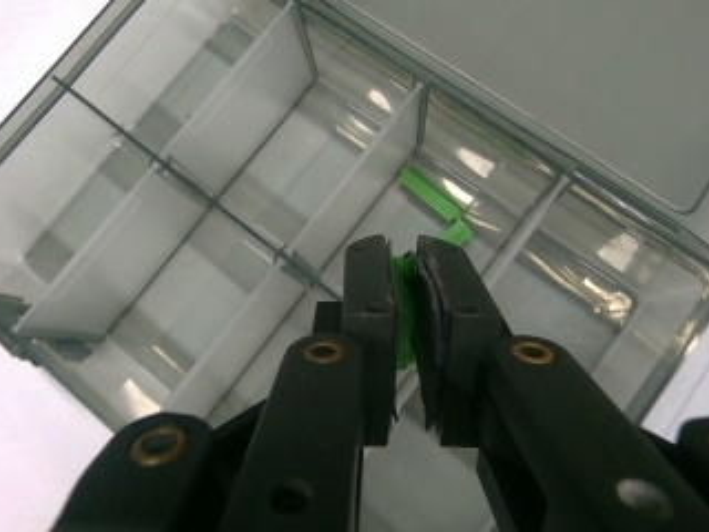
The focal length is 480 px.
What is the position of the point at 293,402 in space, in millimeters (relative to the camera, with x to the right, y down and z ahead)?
(-8, 17, 62)

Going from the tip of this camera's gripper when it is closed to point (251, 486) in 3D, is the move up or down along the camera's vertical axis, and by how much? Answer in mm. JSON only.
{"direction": "down", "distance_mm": 16}

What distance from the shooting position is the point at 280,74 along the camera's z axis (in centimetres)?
16.4

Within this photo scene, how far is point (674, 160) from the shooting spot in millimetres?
167

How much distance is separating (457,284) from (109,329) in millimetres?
140

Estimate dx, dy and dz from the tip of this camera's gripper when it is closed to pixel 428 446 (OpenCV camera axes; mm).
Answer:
(14, 53, 46)

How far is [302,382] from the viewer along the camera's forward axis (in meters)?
0.066

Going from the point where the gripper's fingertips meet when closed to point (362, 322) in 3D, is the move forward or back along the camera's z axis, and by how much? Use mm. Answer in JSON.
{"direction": "back", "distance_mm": 36}

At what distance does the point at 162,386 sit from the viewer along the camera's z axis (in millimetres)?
170

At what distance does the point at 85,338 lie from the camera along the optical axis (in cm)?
16.4

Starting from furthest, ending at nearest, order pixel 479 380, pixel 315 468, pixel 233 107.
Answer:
pixel 233 107
pixel 479 380
pixel 315 468

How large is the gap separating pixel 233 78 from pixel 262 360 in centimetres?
9.2

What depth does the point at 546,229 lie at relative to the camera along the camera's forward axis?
16.6cm

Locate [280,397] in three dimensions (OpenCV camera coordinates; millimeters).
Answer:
(-10, 17, 63)

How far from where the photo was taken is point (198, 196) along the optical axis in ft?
0.545

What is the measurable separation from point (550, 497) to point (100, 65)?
0.214 metres

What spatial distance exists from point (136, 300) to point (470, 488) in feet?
0.435

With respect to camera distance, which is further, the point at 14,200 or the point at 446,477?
the point at 14,200

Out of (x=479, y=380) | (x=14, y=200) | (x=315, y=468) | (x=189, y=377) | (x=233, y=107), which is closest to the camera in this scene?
(x=315, y=468)

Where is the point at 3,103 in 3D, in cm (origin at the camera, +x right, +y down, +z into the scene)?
(-14.2, -6.6, 19.6)

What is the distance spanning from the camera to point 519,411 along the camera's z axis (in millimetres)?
61

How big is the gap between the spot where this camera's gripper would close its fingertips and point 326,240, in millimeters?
49

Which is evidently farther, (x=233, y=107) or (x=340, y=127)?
(x=340, y=127)

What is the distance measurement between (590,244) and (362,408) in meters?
0.131

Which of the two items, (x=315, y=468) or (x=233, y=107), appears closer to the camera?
(x=315, y=468)

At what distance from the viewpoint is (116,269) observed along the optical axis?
156mm
